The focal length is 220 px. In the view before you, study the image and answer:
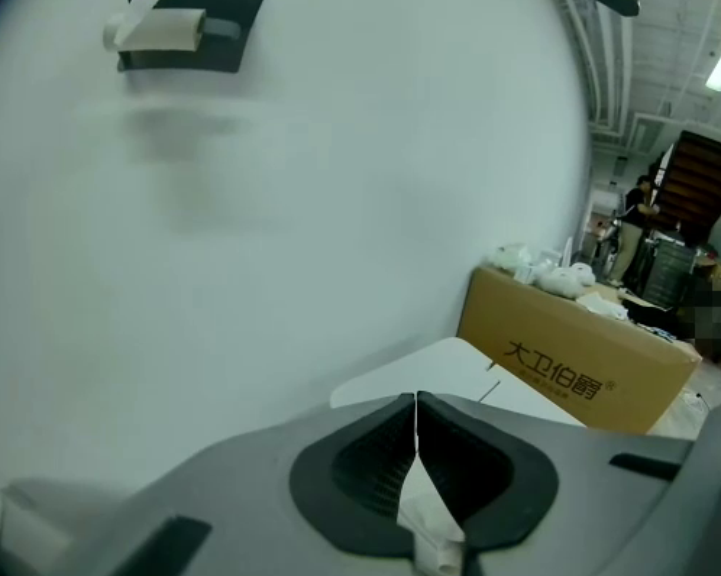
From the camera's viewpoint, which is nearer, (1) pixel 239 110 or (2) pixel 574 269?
(1) pixel 239 110

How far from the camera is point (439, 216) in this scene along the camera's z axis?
1.717 ft

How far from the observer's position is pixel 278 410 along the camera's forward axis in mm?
451

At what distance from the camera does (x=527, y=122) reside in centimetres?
61.7

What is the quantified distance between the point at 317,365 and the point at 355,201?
346 millimetres

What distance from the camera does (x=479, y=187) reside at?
58.0cm

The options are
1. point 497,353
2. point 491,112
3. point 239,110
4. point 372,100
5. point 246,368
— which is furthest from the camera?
point 497,353

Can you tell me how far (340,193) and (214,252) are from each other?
216 millimetres

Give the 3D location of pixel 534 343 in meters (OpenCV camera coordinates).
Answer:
(0.547, 0.185, 0.549)

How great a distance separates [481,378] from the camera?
1.404ft

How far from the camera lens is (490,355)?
0.697m

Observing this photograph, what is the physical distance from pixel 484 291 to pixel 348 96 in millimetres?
690

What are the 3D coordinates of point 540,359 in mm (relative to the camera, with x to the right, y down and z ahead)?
(566, 239, 536)

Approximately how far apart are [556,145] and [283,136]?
163.9cm

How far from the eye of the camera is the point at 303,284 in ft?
1.277

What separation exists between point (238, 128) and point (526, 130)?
103.1 centimetres

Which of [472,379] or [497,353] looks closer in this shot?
[472,379]

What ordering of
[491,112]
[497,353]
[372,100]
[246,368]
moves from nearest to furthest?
[372,100] < [246,368] < [491,112] < [497,353]

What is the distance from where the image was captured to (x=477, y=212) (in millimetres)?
616

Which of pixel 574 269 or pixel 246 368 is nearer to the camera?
pixel 246 368

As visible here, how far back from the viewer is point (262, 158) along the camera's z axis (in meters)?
0.277

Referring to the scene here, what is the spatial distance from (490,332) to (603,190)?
4481 mm

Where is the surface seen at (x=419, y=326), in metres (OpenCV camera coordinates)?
(0.176, 0.119, 0.645)
